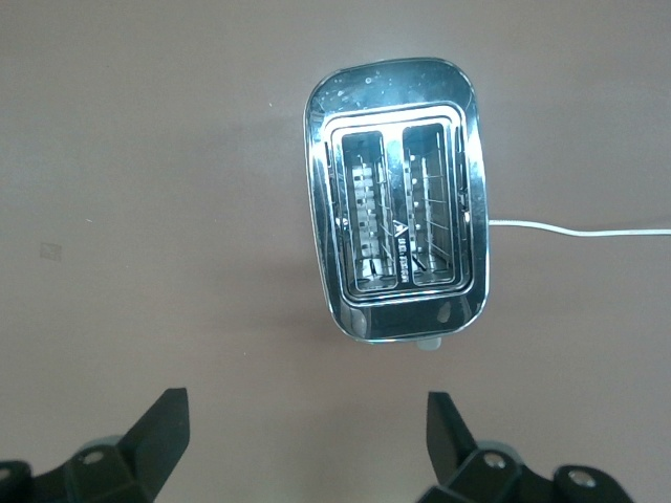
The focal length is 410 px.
Input: Say whether the arm needs to shift left or right to align with the toaster.
Output: right
Input: How much reach is still needed along the approach axis to get level with the toaster?
Output: approximately 0.210 m
Input: State the up/down offset of the toaster from the gripper's pointing line in the end effector's frame.
Output: up 0.084 m
